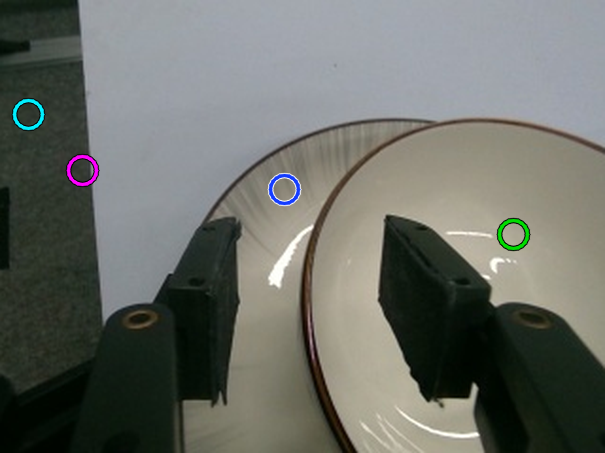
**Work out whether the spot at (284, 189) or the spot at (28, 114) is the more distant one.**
the spot at (28, 114)

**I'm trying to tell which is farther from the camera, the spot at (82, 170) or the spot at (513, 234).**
the spot at (82, 170)

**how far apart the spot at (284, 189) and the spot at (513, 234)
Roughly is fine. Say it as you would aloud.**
ten centimetres

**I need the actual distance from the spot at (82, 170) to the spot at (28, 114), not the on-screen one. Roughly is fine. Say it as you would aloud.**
twenty-four centimetres

